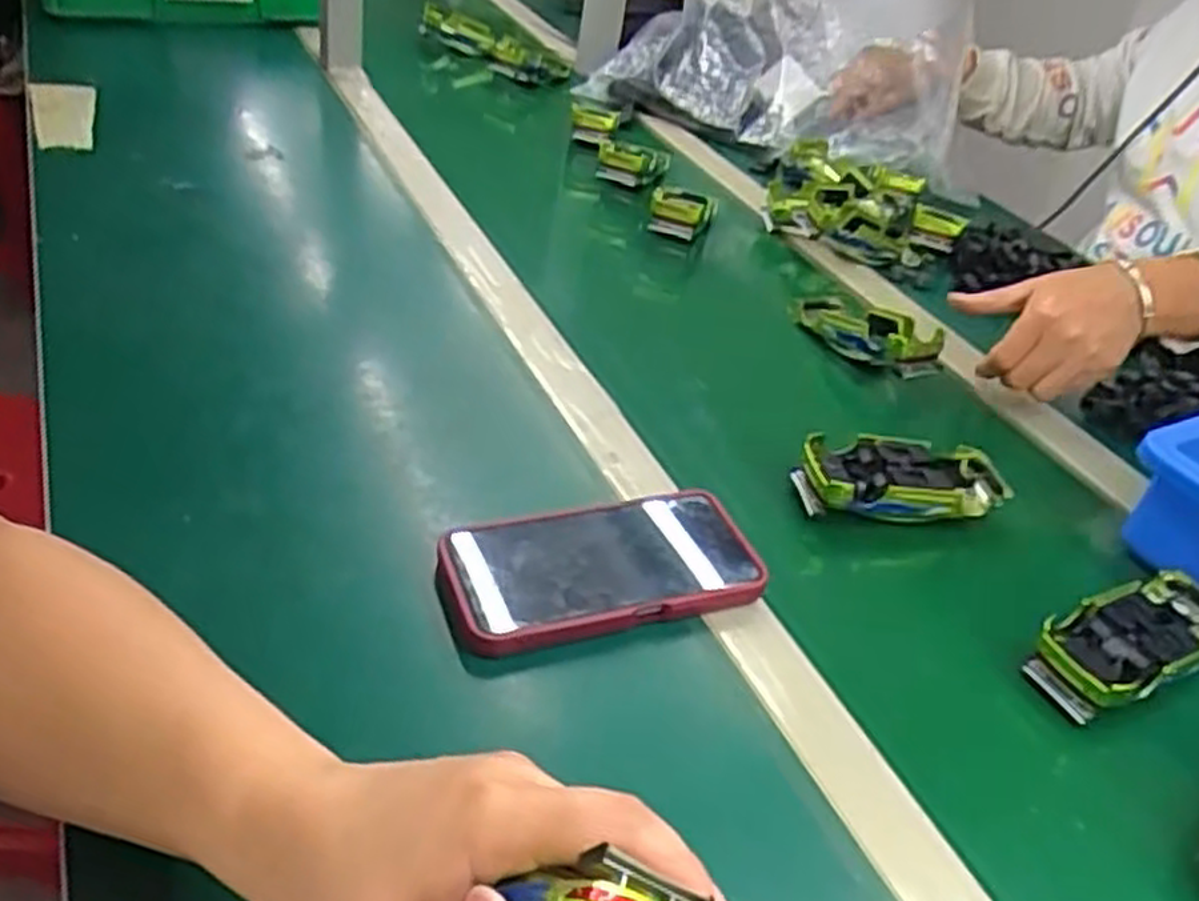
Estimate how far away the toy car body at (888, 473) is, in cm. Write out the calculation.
Edges: (789, 474), (1013, 493)
Physical size across the view ~ 14.4 cm
Size in the image = sqrt((1013 - 789)**2 + (493 - 474)**2) = 225 px
Focal length ~ 940 px
Depth = focal length * physical size / size in the image = 940 * 14.4 / 225 = 60.2 cm
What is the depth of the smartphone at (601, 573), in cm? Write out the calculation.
Edges: (439, 599), (752, 546)
Physical size across the view ~ 17.0 cm
Size in the image = sqrt((752 - 439)**2 + (599 - 546)**2) = 317 px
Depth = focal length * physical size / size in the image = 940 * 17.0 / 317 = 50.4 cm
